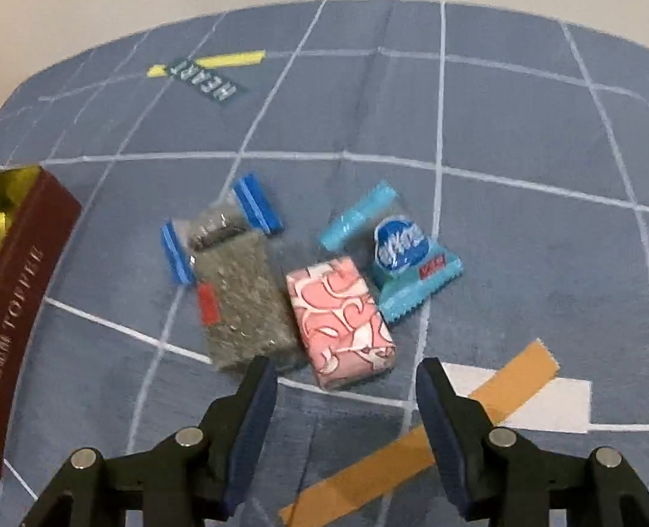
### What's the range from the camera to the spot at column 533, row 258? Tell me briefly.
Roughly 16.1 centimetres from the viewpoint.

### The spot at column 533, row 145 is how far from the camera? Answer in a sentence.
It's 19.4 centimetres away.

### Of the spot at column 173, row 17 and the spot at column 379, row 404, which has the smaller depth? Answer in a sentence.
The nearer one is the spot at column 379, row 404.

### What's the distance from my viewpoint to the spot at column 278, row 194? Tell me briefly.
Depth: 20.7 centimetres.

